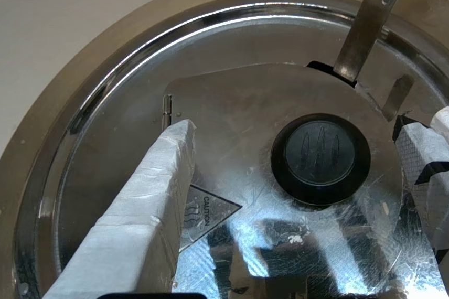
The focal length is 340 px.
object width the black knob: 4.3 cm.
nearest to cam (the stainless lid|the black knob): The black knob.
